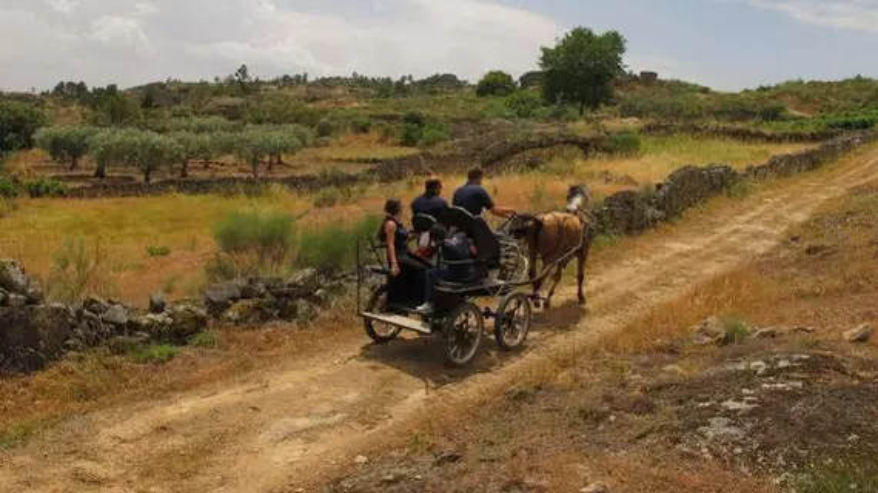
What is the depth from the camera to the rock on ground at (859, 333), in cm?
918.8
